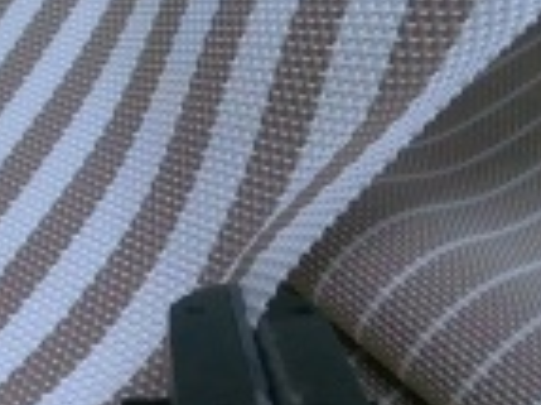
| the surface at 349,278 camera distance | 7.2 inches. |
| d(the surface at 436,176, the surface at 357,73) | 4.0 inches. |
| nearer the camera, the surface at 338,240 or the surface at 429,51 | The surface at 429,51. |
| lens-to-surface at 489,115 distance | 10.9 inches. |
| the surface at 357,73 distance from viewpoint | 5.8 inches. |
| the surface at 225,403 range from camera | 3.1 inches. |
